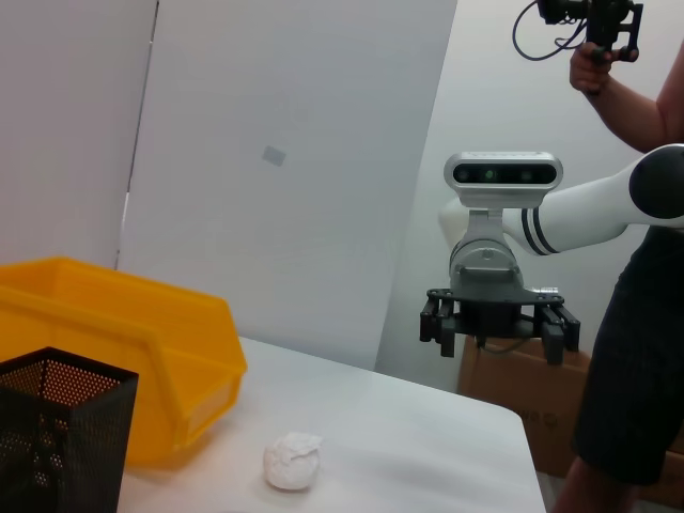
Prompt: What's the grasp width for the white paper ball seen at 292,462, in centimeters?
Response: 4.5

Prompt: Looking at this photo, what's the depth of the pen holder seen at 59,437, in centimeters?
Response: 36.4

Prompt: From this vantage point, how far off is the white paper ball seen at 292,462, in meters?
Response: 0.526

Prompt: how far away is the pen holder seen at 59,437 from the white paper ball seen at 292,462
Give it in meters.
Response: 0.210

